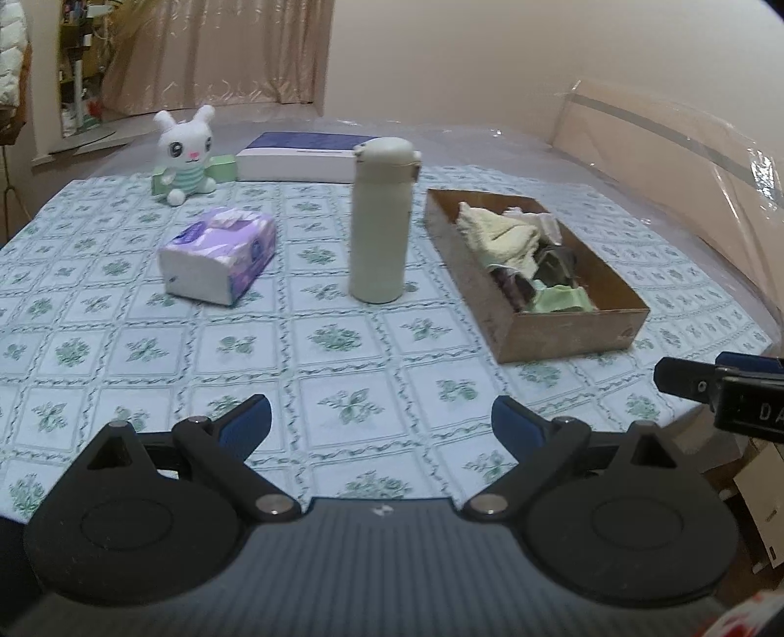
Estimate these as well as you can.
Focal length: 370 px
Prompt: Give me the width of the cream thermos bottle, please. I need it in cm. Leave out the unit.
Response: 6.3

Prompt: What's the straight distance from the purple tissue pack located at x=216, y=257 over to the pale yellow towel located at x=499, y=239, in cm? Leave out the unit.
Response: 36.6

